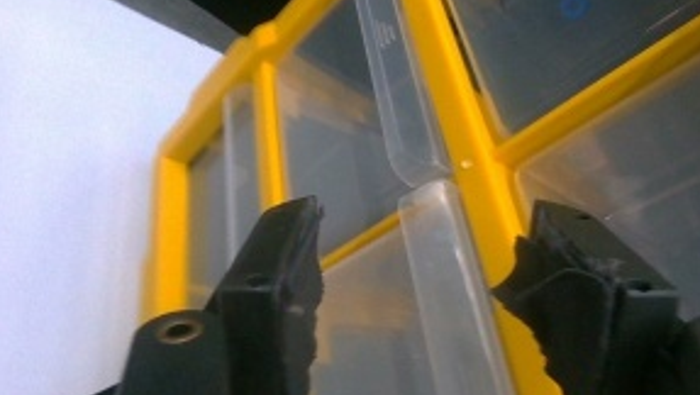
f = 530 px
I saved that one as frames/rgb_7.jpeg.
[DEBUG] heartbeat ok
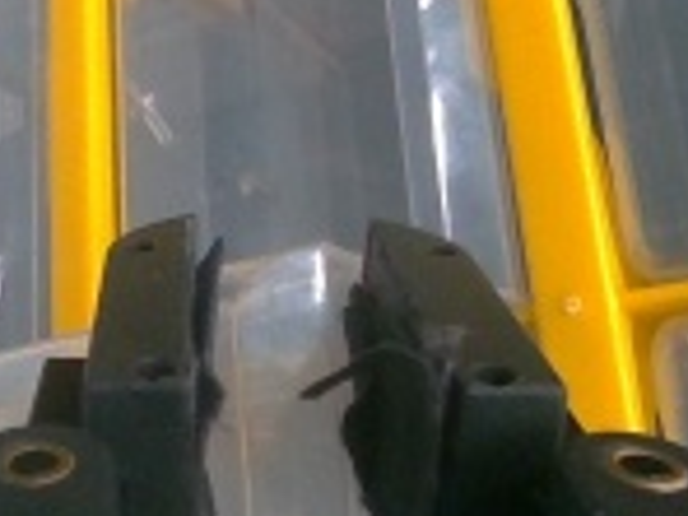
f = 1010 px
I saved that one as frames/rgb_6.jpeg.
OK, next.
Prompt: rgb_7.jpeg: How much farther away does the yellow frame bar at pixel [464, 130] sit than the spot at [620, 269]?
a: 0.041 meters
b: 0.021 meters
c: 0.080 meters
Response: c

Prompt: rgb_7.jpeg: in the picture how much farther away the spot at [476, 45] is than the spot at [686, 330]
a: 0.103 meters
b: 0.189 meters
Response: a

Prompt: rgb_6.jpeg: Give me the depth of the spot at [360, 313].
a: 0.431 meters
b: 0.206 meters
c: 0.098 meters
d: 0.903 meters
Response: c

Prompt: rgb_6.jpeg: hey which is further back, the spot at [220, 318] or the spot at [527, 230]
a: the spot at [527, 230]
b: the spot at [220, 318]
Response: a

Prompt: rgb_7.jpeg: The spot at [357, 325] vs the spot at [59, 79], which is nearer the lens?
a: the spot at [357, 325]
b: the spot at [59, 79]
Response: a

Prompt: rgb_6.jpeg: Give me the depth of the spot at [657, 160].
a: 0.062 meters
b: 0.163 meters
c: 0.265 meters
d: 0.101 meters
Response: b

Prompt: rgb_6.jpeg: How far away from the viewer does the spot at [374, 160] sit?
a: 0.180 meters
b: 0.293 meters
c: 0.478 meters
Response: a

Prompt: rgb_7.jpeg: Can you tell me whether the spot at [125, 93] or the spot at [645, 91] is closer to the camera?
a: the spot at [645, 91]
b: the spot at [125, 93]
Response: a

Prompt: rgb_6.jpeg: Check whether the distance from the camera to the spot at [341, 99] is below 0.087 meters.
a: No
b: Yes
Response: a

